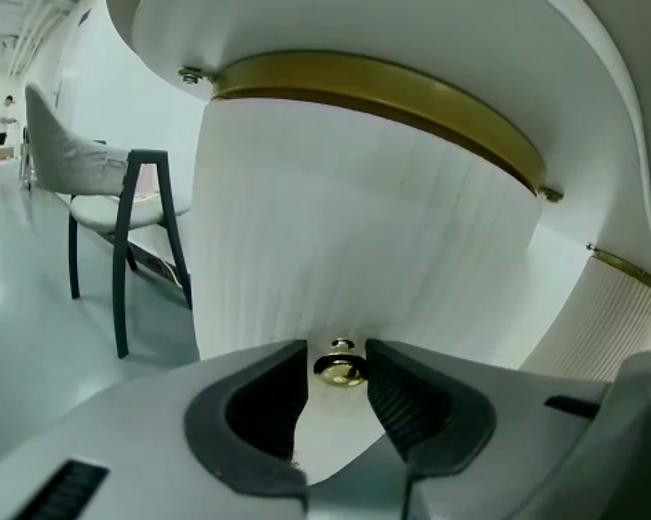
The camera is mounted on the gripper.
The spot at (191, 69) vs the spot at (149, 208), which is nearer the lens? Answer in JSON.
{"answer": "spot at (191, 69)"}
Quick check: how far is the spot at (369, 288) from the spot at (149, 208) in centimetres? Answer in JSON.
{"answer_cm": 74.6}
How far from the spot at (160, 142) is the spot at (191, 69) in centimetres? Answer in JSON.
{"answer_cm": 89.0}
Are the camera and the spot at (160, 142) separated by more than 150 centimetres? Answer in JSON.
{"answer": false}
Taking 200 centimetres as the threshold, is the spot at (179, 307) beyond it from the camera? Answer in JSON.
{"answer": false}
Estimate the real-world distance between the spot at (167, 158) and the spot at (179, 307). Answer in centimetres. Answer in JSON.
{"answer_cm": 64.1}
